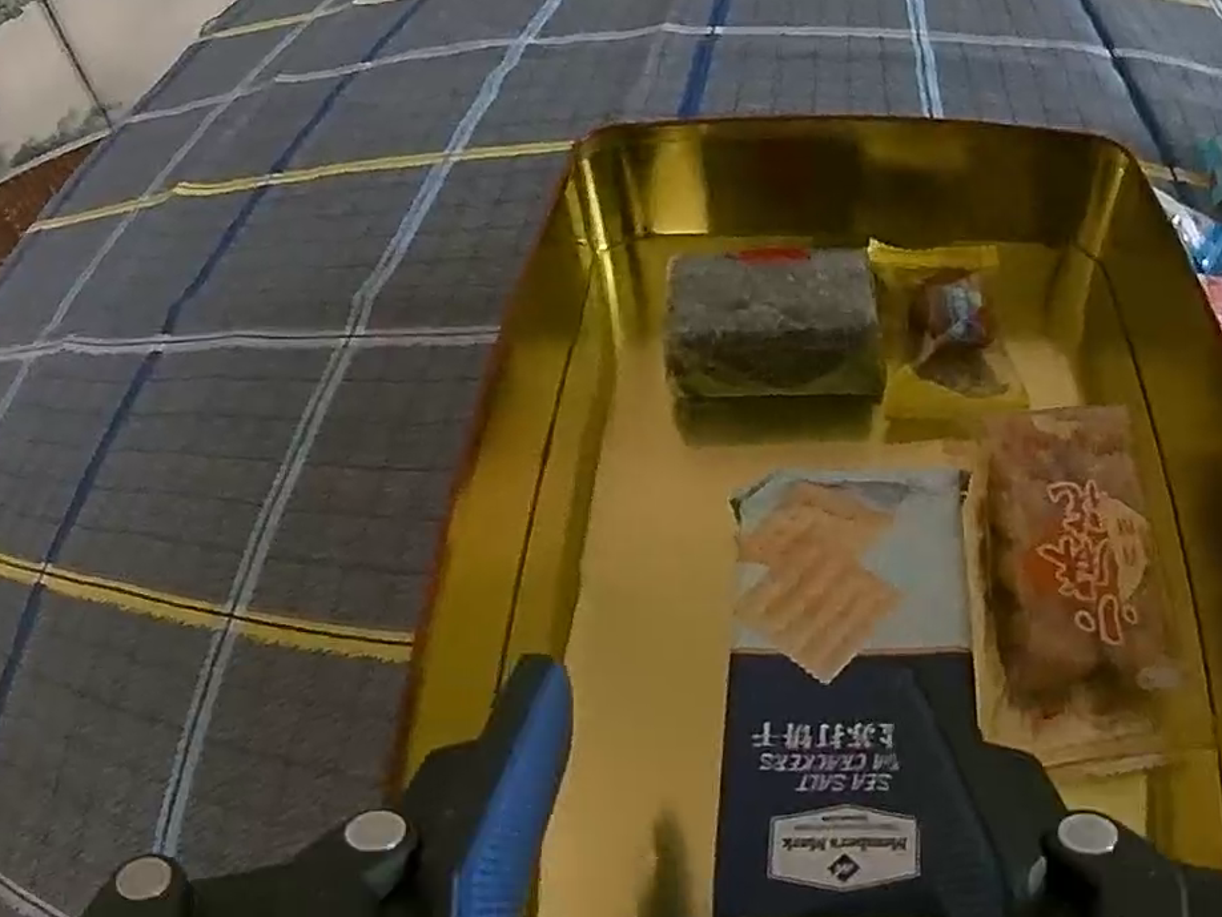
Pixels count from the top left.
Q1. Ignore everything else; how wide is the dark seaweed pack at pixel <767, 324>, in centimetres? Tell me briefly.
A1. My estimate is 5.7 centimeters.

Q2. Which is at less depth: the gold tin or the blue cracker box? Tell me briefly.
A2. The blue cracker box, by the look of it.

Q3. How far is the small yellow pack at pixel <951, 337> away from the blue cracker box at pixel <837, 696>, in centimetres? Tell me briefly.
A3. About 10.3 centimeters.

